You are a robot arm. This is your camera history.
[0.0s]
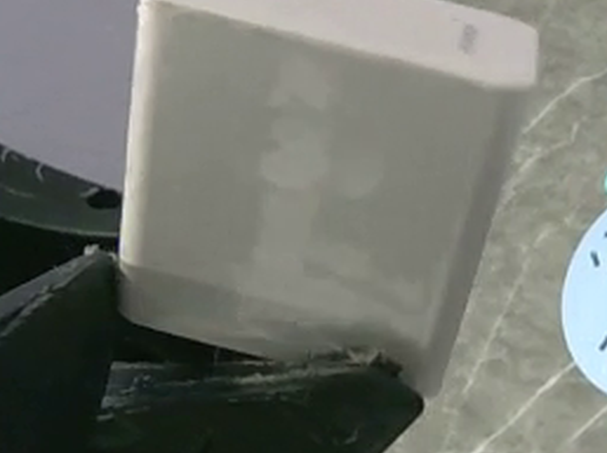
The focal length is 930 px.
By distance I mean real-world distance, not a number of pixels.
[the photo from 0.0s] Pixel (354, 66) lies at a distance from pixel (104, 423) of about 7.4 centimeters.
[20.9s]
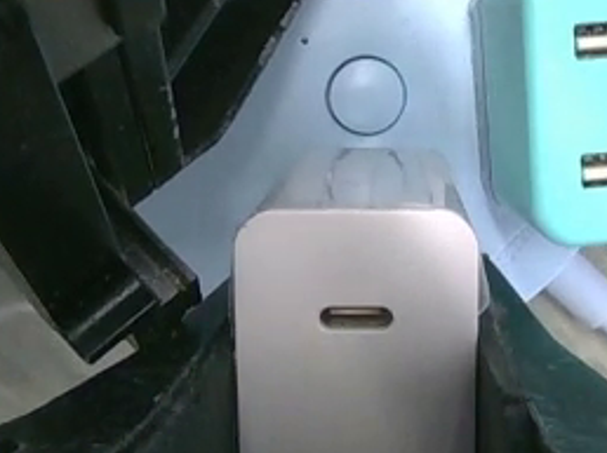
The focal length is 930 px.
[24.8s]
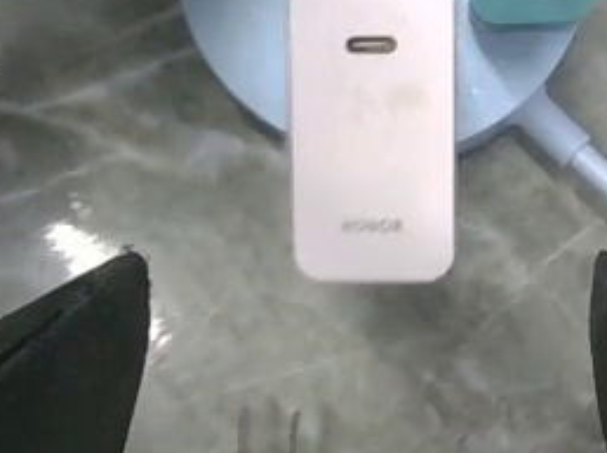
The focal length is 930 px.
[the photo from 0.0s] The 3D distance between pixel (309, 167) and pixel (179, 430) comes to 5.1 centimeters.
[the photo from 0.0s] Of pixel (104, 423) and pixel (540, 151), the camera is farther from pixel (540, 151).
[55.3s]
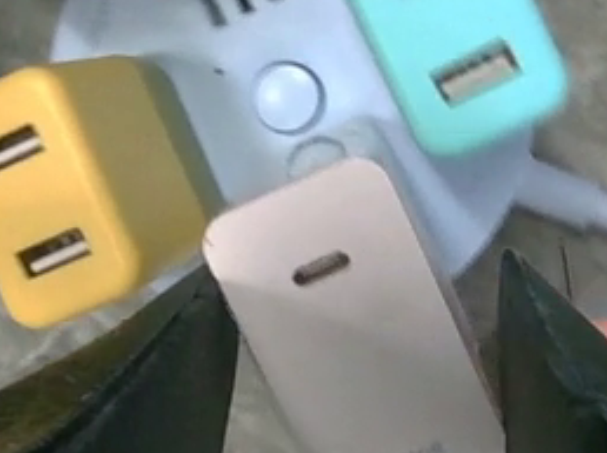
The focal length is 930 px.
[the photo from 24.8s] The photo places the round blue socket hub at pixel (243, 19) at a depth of 22.2 centimeters.
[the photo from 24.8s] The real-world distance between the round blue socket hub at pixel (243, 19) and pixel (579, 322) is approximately 11.6 centimeters.
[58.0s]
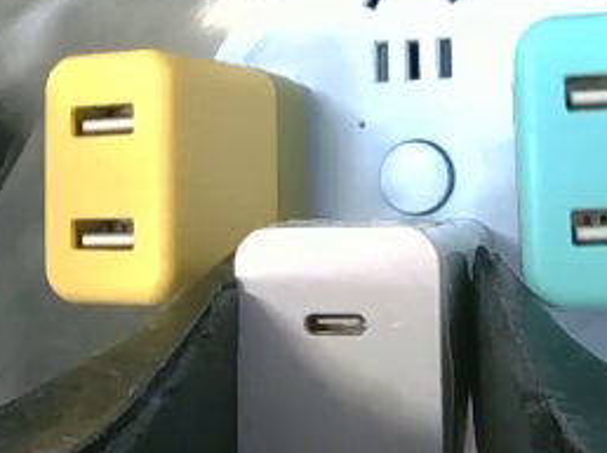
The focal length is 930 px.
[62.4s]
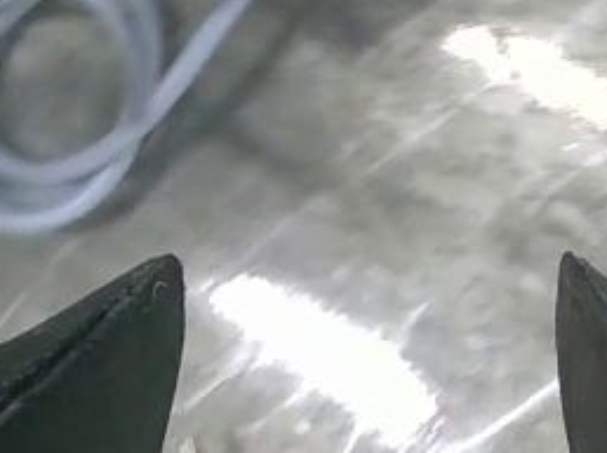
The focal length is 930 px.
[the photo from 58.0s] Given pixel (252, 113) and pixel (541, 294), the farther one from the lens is pixel (252, 113).
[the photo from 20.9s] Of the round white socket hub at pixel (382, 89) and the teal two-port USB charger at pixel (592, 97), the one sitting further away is the round white socket hub.
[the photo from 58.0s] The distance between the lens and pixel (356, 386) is 12.2 centimeters.
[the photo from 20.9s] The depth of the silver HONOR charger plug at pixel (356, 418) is 11.2 centimeters.
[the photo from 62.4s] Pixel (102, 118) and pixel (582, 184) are 15.4 centimeters apart.
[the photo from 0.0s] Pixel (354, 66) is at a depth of 11.7 centimeters.
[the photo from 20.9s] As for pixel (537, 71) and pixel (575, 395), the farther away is pixel (537, 71).
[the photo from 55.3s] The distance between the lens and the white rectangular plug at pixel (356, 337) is 13.8 centimeters.
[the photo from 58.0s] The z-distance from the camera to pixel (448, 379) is 12.2 centimeters.
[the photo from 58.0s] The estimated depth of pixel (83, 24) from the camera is 23.8 centimeters.
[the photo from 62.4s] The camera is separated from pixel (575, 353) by 12.6 centimeters.
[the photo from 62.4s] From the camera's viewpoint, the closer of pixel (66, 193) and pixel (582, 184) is pixel (582, 184).
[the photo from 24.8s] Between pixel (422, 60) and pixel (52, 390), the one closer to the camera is pixel (52, 390).
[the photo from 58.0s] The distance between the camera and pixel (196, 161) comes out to 14.4 centimeters.
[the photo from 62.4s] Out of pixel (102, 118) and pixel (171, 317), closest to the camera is pixel (171, 317).
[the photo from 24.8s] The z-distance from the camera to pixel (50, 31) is 25.8 centimeters.
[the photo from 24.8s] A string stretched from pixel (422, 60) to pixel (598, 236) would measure 10.5 centimeters.
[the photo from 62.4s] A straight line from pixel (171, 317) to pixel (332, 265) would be 12.9 centimeters long.
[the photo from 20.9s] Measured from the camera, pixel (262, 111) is 16.5 centimeters away.
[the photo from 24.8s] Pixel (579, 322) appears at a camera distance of 23.9 centimeters.
